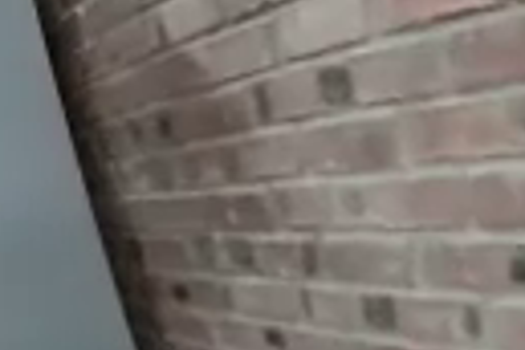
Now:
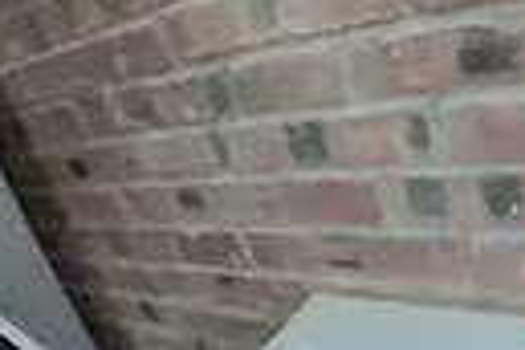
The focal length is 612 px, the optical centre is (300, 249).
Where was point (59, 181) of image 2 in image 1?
[162, 298]
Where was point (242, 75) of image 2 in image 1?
[330, 247]
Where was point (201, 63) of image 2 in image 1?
[298, 231]
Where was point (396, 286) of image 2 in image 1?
out of view
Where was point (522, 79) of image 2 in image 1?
out of view
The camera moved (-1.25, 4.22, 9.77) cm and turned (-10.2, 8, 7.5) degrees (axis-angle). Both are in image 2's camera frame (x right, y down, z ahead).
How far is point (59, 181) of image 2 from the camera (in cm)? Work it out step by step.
In image 1: (162, 298)
Lens distortion: too large to triangulate
Depth by eye: about 80.0 cm
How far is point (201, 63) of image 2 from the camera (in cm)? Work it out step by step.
In image 1: (298, 231)
Lens distortion: too large to triangulate
Depth by eye: about 55.3 cm
